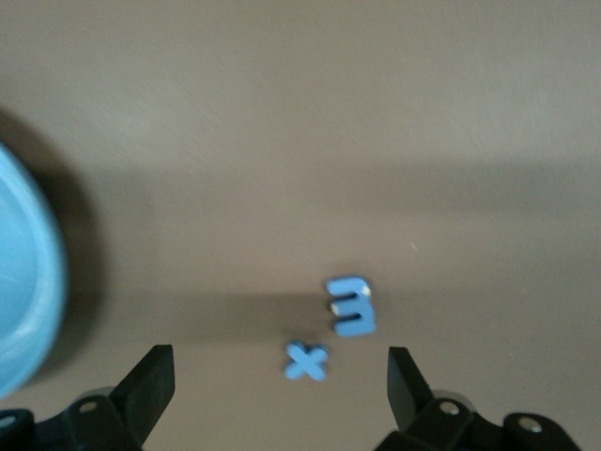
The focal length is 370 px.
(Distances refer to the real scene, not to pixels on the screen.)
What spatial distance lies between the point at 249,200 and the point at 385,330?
0.385ft

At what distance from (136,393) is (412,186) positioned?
169 mm

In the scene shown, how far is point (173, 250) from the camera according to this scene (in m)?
0.224

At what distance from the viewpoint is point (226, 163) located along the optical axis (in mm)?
212

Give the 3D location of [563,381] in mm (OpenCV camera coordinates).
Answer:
(167, 97, 232)

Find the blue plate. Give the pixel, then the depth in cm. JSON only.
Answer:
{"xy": [24, 282], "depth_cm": 22.4}

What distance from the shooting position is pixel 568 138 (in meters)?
0.201

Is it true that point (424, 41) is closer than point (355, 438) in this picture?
Yes

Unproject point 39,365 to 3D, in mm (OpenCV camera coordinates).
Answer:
(-178, 92, 243)

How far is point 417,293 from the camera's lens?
224 mm

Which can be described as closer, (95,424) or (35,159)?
(95,424)

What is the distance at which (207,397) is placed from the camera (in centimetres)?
24.5

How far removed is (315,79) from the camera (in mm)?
201

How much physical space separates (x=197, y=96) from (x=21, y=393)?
235 mm

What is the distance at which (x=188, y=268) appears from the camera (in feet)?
0.742

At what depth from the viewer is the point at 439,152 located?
206 mm

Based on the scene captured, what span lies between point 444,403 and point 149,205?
7.35 inches

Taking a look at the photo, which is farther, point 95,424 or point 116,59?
point 116,59
